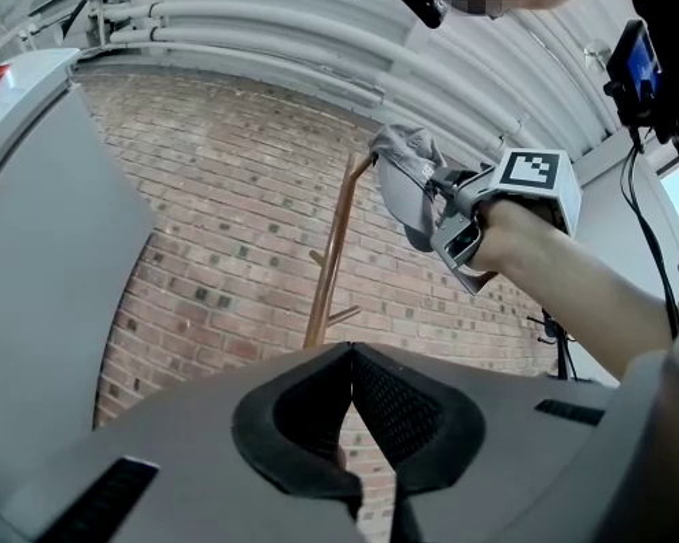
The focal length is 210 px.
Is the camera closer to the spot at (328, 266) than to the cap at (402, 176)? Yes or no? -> no
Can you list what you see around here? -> There's a grey cap, a wooden rack with pegs, a hand-held gripper with a black-and-white marker, a person's arm, a brick-patterned surface and white pipes overhead.
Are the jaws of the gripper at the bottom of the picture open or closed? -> They look closed at the tips
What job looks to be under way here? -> Handling a cap at a wooden rack
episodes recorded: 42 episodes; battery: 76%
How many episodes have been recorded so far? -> 42 episodes
